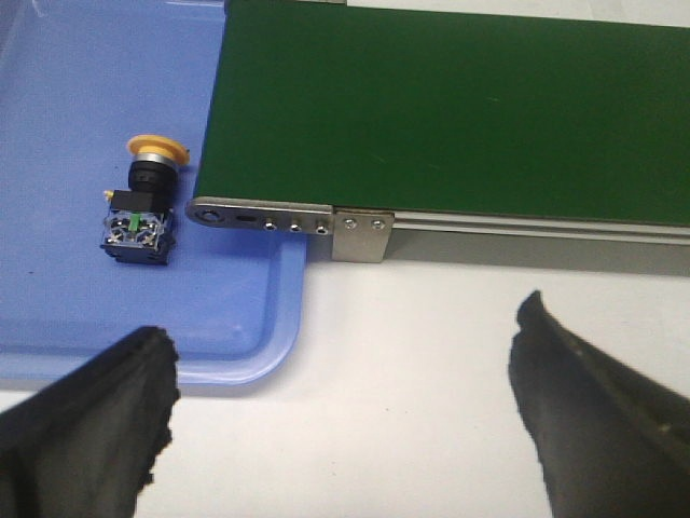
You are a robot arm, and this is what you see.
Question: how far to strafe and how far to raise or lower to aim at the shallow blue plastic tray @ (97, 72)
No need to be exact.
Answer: Left by 18 cm, up by 5 cm.

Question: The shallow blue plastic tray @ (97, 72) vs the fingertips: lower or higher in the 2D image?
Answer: Higher.

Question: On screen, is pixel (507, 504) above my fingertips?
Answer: No.

